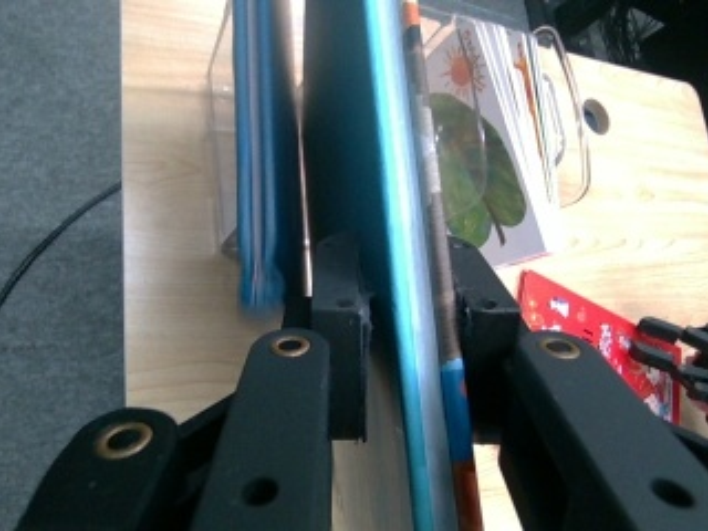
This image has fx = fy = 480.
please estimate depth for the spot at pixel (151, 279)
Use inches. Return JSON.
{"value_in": 13.4}
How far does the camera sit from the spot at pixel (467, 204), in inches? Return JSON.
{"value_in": 13.8}
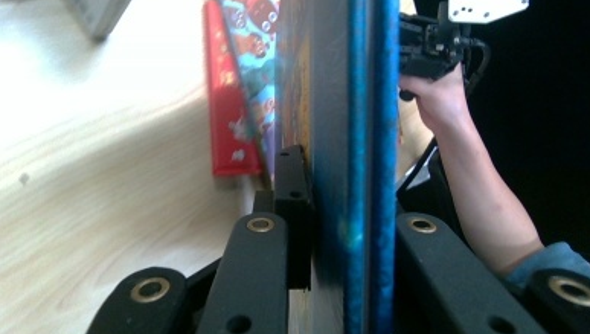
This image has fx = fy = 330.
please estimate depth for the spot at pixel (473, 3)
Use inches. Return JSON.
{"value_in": 14.4}
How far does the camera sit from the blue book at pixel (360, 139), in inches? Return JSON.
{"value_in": 2.3}
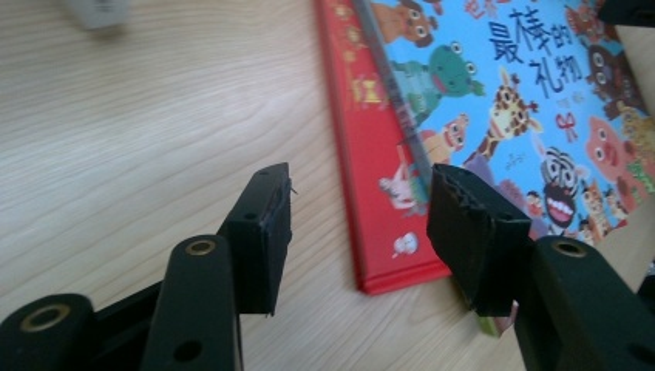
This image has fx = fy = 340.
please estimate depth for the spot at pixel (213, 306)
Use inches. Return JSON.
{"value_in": 2.2}
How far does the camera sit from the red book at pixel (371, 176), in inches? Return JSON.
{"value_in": 6.4}
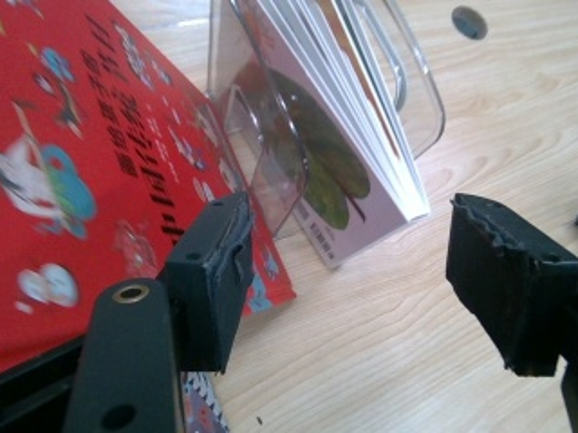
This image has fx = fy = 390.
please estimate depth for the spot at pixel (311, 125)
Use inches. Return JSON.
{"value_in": 9.1}
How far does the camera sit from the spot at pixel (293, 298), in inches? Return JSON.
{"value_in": 11.4}
